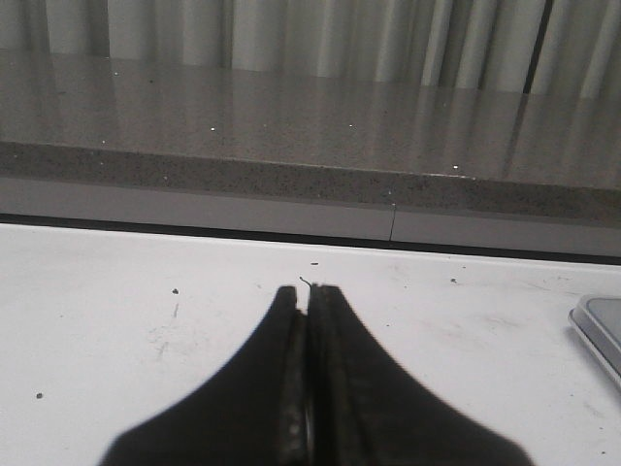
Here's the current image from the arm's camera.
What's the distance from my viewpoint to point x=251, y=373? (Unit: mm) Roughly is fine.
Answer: Looks like 78 millimeters.
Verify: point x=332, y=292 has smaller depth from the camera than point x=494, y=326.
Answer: yes
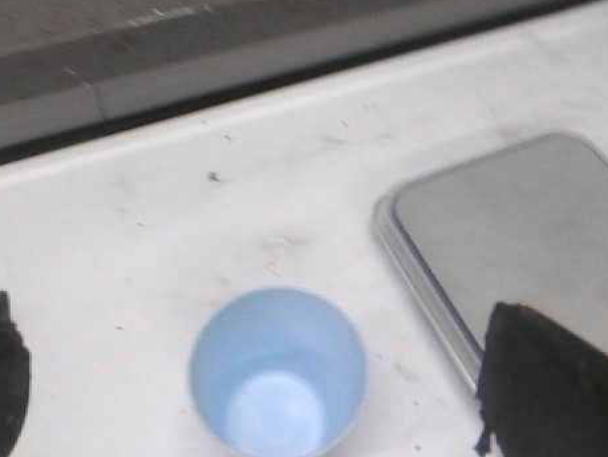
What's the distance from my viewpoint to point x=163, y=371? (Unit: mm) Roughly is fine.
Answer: Looks like 358 millimeters.
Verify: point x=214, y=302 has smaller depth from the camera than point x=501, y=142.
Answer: yes
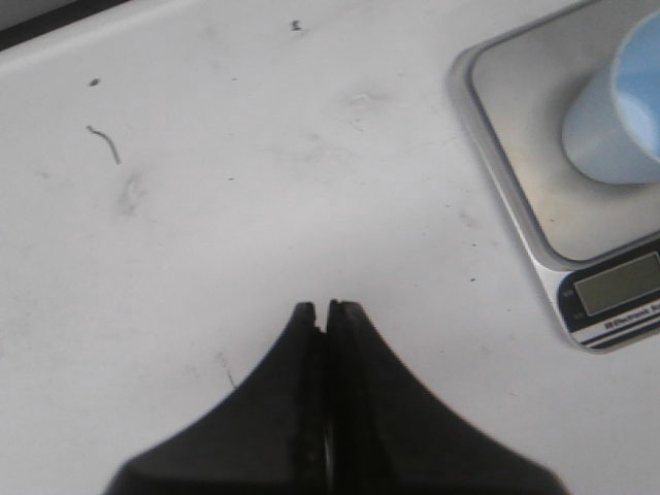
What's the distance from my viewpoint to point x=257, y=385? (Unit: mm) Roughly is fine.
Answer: Looks like 83 millimeters.
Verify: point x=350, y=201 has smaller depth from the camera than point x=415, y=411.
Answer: no
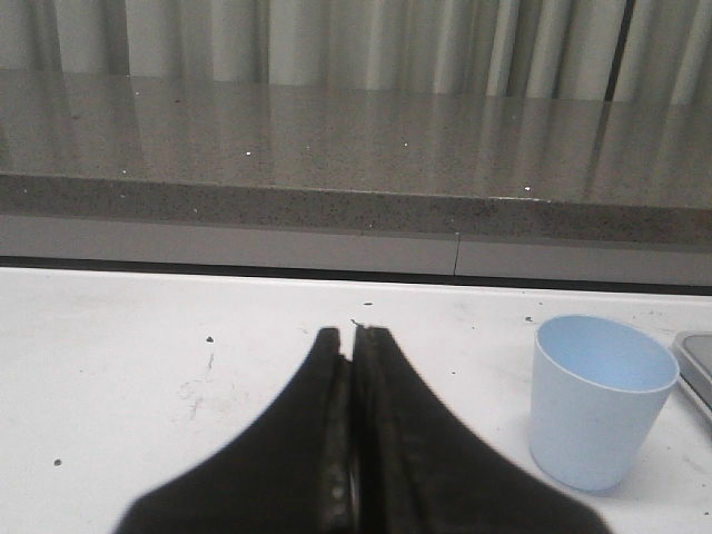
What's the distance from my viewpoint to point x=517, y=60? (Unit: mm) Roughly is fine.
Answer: Looks like 1108 millimeters.
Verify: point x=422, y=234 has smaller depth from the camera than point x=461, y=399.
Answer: no
